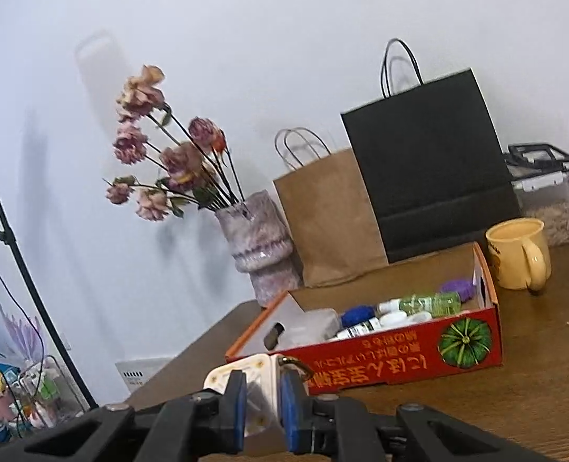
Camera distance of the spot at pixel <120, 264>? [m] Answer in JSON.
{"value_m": 1.219}
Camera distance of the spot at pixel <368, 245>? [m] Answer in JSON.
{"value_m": 0.742}
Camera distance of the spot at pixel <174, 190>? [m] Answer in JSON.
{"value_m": 0.773}
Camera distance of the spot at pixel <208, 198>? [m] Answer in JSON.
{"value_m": 0.834}
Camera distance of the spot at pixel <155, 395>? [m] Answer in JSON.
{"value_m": 0.605}
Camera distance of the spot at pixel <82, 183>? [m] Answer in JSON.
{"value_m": 1.193}
